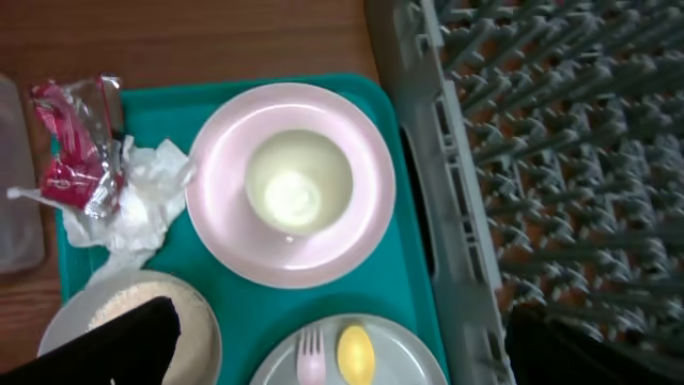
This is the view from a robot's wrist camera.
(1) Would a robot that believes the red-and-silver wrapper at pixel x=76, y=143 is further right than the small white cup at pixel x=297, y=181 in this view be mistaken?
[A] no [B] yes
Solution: B
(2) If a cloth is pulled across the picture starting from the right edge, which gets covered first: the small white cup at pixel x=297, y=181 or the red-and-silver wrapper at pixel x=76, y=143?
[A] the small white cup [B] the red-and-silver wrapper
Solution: A
